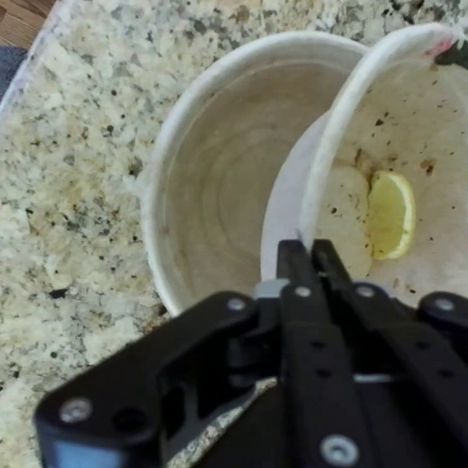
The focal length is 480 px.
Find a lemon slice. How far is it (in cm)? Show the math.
Position in the image: (390, 221)
Edge pixels: (391, 171), (391, 258)
Size in pixels = 258 - 171 = 87 px
Physical size ≈ 4.5 cm
Distance from the camera = focal length · physical size / size in pixels = 480 · 4.5 / 87 = 24.8 cm
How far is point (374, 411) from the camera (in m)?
0.087
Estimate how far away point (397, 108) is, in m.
0.236
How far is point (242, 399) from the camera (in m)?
0.125
